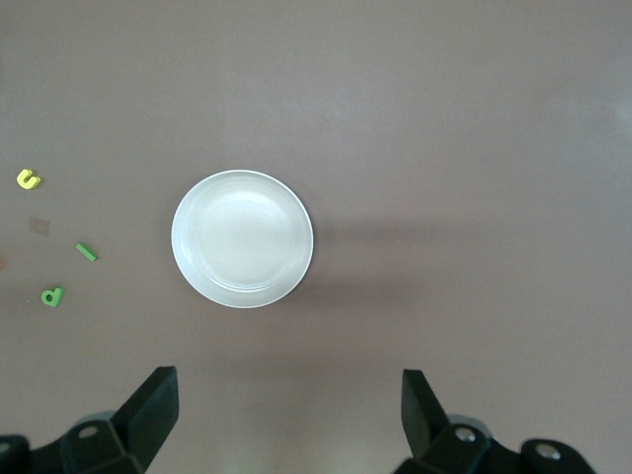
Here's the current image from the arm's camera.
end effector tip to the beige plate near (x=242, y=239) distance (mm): 409
